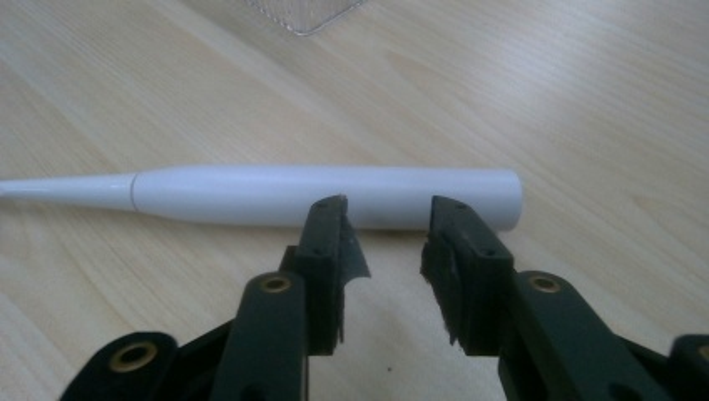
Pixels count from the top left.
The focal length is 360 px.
Of the toothbrush at <326, 181> and point <492, 274>, the one farther from the camera is the toothbrush at <326, 181>.
In this image, the depth of point <701, 109> is roughly 8 in.
In the depth comparison of point <433, 256> and point <201, 191>, the closer one is point <433, 256>.
distance from the toothbrush at <326, 181> to point <492, 274> is roughly 3 in
The estimated depth of point <627, 248> from the camera is 6 in.
Relative to the camera, point <519, 157> sits at a depth of 7 in.
